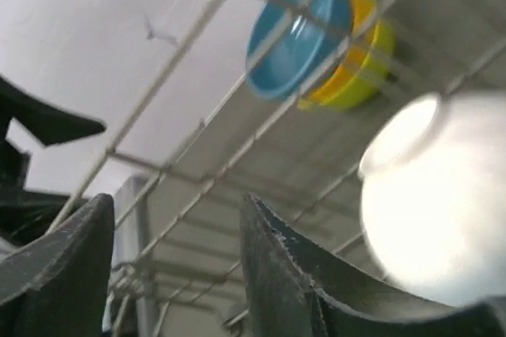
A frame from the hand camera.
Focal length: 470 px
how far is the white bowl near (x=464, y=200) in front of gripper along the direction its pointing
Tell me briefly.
0.027 m.

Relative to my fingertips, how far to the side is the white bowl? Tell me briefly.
0.123 m right, approximately.

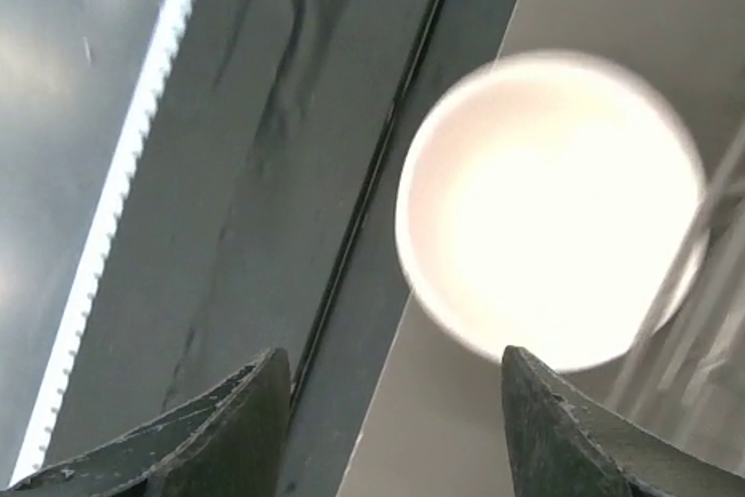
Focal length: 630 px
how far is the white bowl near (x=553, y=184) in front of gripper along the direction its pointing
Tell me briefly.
0.124 m.

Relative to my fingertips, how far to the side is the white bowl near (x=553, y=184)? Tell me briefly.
0.067 m right, approximately.

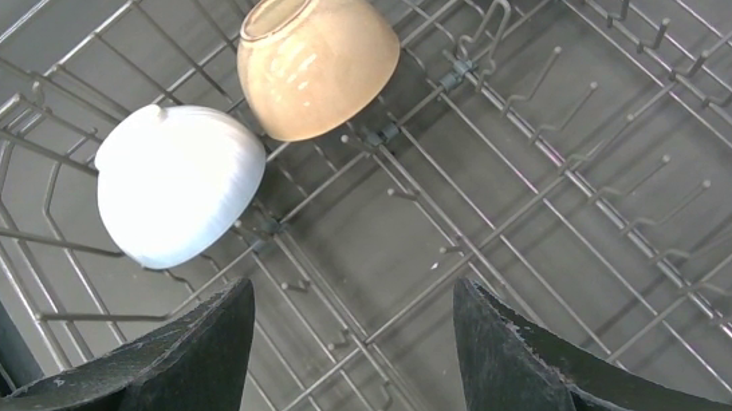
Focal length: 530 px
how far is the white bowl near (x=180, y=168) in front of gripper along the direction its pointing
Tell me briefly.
0.144 m.

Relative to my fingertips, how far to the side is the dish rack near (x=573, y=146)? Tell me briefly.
0.162 m right, approximately.

